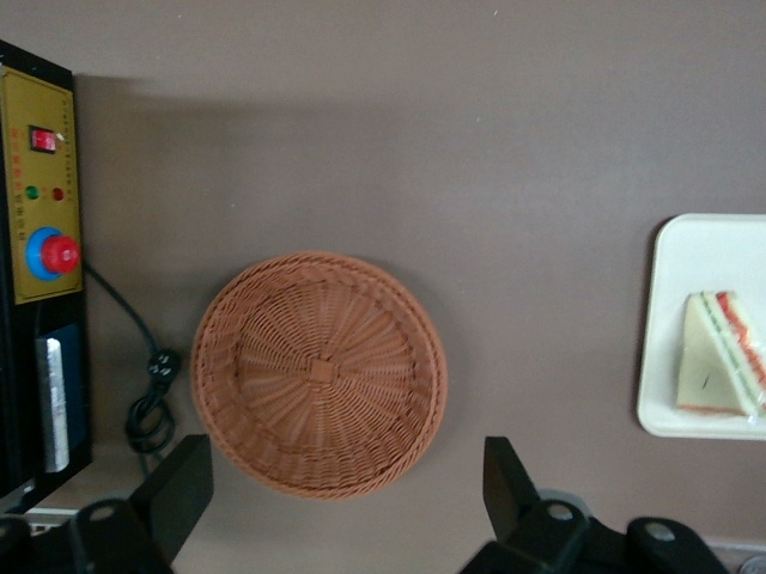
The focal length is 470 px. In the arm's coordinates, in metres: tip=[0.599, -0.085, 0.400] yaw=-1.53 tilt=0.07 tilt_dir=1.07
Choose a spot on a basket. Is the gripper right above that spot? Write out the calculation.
Basket: pixel (317, 372)
Going straight down, the gripper lands at: (393, 300)
Gap right in the picture ~ -0.094 m
Gap up in the picture ~ -0.093 m
Picture right, in the arm's axes = (cos(yaw), sin(yaw)) = (cos(-1.53), sin(-1.53)) = (0.041, -0.999)
Picture up, in the arm's axes = (-sin(yaw), cos(yaw)) = (0.999, 0.041)
Move = gap right * picture right + gap up * picture up = -0.094 * (0.041, -0.999) + (-0.093) * (0.999, 0.041) = (-0.097, 0.090) m
Target = tip + move = (0.599, -0.085) + (-0.097, 0.090) = (0.502, 0.005) m
Length of the move = sqrt((-0.097)**2 + 0.090**2) = 0.132 m
Lined up (within 0.02 m)? 0.132 >= 0.02, so no
